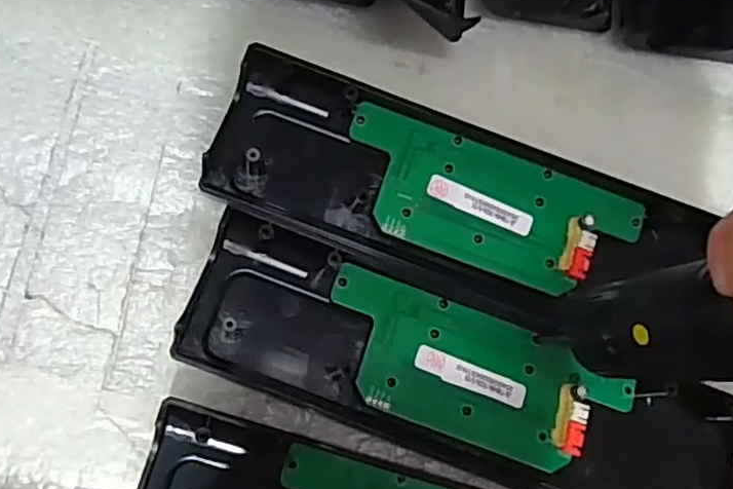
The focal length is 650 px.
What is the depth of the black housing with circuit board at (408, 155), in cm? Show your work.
Endpoints: (237, 79), (704, 255)
Real size ≈ 22.3 cm
Size in the image = √((704 - 237)² + (255 - 79)²) = 499 px
Depth = focal length · real size / size in the image = 650 · 22.3 / 499 = 29.0 cm
